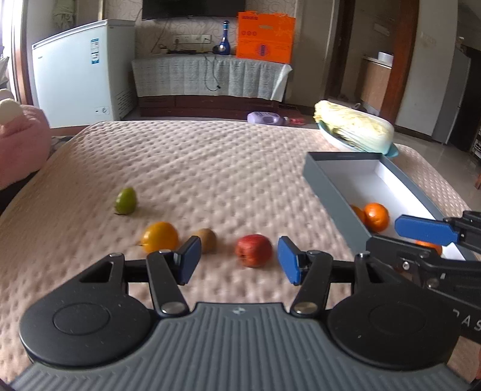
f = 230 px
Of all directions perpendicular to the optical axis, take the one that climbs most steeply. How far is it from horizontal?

51 deg.

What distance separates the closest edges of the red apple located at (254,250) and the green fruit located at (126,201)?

5.3 inches.

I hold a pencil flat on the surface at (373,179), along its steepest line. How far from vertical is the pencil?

88 deg.

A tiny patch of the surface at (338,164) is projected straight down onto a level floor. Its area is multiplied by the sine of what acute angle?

18 deg.

